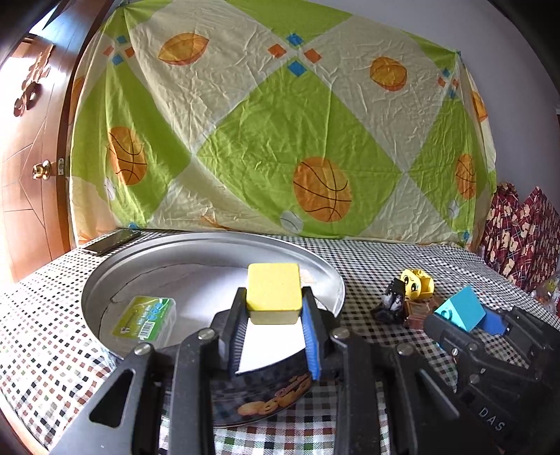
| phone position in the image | column 110, row 242 |
